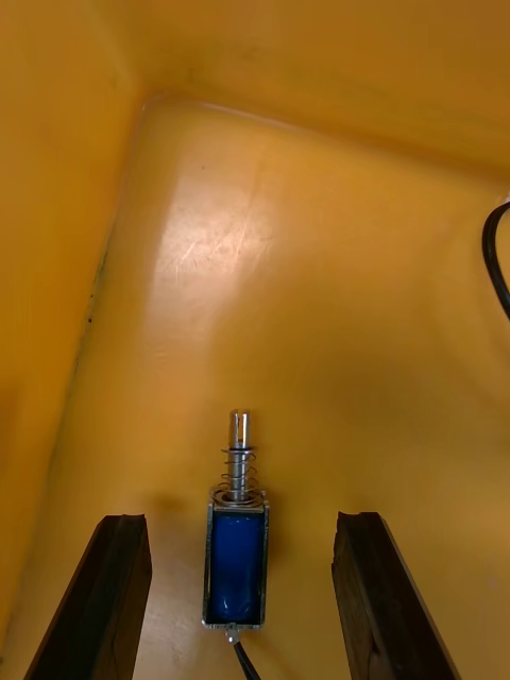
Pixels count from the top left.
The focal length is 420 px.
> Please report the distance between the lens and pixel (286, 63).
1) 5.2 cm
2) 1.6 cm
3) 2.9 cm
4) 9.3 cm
4
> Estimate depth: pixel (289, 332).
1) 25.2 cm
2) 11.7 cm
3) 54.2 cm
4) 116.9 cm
2
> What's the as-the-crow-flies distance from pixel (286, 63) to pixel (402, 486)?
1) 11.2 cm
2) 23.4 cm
1
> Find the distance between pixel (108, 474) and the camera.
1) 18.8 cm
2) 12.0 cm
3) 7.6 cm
2
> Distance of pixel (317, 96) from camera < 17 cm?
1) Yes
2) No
1
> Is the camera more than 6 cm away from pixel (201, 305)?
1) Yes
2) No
1
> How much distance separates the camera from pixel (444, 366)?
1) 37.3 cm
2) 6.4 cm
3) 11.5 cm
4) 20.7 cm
3
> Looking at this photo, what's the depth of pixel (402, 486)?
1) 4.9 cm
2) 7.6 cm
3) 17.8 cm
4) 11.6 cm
4
